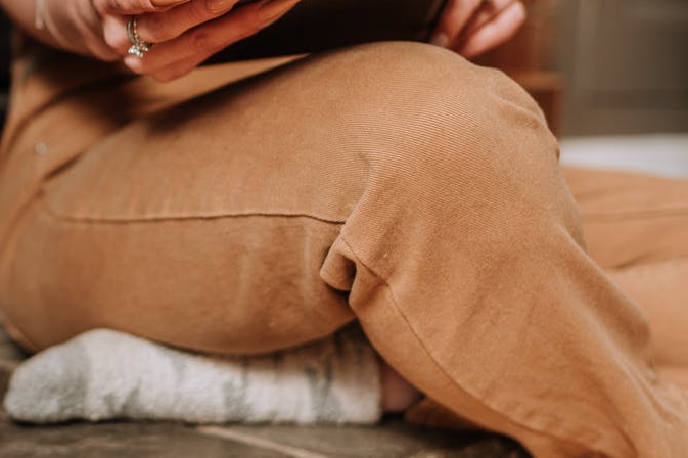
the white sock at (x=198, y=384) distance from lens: 44.4 inches.
